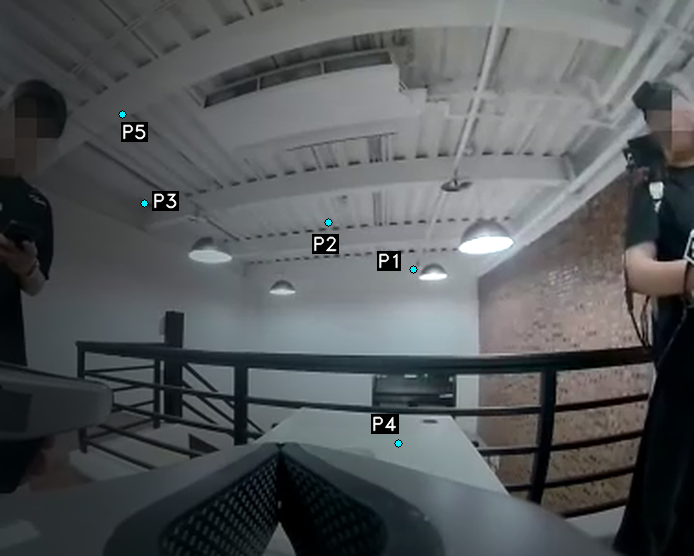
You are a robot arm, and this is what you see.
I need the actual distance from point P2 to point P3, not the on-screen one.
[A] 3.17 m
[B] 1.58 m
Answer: A
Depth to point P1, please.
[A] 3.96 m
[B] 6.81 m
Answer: B
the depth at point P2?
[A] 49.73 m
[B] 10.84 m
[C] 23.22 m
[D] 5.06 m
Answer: D
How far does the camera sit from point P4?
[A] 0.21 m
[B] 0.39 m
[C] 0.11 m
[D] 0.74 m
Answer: D
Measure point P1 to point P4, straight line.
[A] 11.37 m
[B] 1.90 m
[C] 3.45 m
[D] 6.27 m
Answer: D
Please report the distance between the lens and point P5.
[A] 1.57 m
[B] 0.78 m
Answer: A
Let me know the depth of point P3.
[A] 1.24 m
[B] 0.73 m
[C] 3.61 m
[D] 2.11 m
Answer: C
